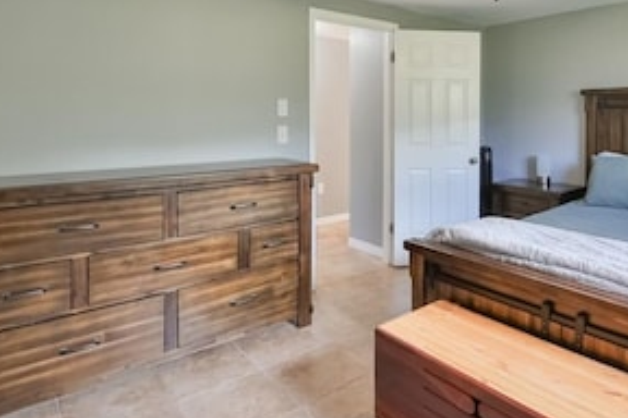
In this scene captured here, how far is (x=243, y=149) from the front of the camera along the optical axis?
11.0 feet

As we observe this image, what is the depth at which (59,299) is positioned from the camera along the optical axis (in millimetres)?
2470

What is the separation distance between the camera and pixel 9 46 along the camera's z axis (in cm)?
257

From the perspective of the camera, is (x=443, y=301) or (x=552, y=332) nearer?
(x=552, y=332)

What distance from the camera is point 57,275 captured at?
2.45 metres

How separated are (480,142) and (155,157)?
9.60 feet

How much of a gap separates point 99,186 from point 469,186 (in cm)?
286

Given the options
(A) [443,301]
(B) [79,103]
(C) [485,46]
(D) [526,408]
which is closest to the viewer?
(D) [526,408]

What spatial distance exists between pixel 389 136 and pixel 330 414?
2354 mm

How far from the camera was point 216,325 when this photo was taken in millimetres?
2875

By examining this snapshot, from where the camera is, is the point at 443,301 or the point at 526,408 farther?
the point at 443,301

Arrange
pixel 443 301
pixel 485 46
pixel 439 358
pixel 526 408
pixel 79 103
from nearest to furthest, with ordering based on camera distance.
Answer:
pixel 526 408
pixel 439 358
pixel 443 301
pixel 79 103
pixel 485 46

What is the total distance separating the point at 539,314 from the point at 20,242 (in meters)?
2.18

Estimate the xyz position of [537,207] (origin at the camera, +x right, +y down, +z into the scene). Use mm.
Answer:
(1885, -19, 3726)

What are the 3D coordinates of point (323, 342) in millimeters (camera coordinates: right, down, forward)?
(109, 730, 2951)

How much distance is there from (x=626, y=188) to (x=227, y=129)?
2740 millimetres

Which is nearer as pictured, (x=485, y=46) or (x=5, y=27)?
(x=5, y=27)

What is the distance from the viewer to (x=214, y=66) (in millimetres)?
3127

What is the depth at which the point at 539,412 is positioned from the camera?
1.44m

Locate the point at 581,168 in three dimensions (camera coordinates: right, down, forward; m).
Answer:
(2.35, -0.35, 3.78)

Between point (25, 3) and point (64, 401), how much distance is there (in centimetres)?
192

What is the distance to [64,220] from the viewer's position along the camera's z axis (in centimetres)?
241

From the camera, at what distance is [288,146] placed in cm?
354
